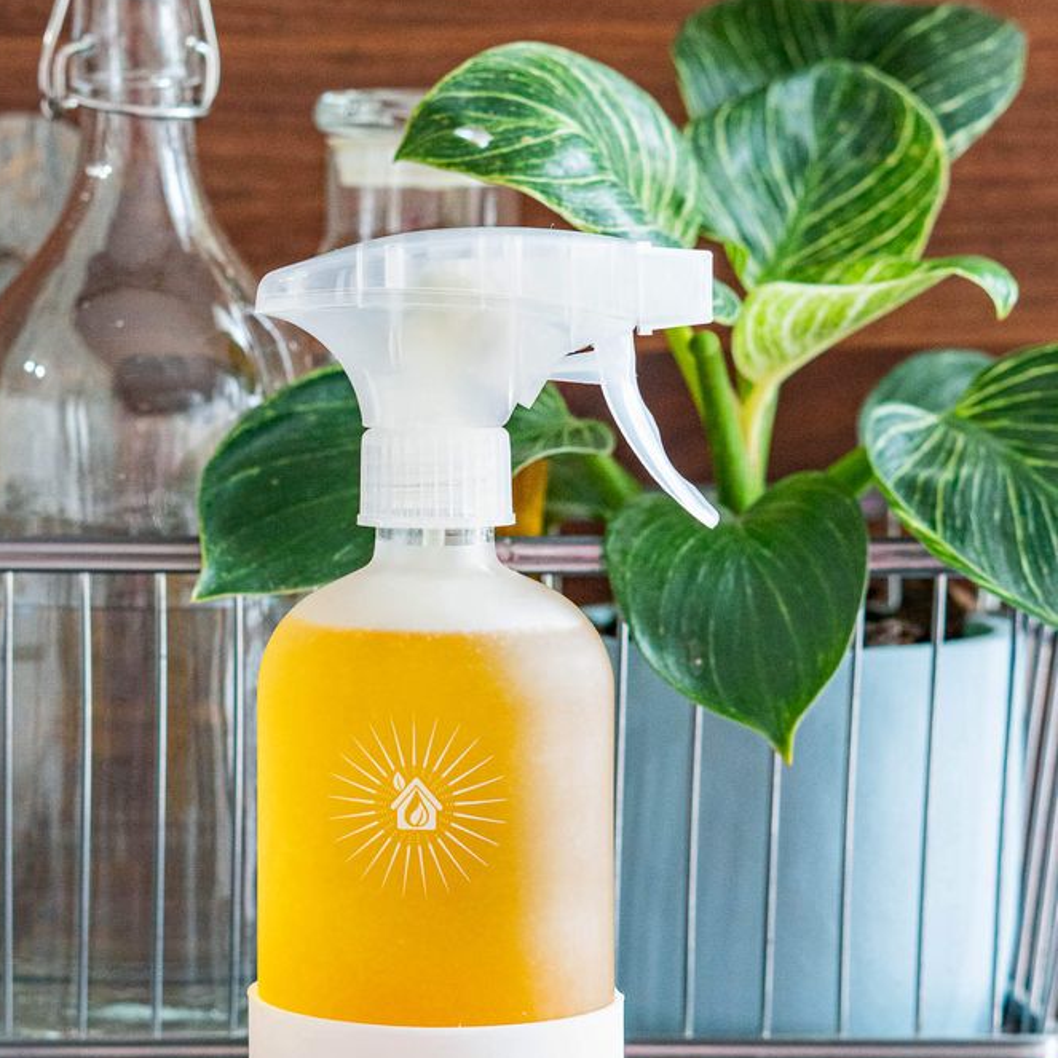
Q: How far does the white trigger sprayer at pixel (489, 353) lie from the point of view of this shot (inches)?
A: I'd say 25.2 inches.
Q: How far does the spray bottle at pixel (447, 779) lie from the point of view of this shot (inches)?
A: I'd say 24.8 inches.
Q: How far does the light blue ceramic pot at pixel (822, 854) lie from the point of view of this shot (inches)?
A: I'd say 30.1 inches.
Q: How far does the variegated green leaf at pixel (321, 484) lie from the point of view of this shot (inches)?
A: I'd say 28.2 inches.
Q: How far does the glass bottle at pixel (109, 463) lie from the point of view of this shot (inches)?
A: I'd say 30.7 inches.
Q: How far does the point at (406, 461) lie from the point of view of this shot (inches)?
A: I'd say 25.1 inches.
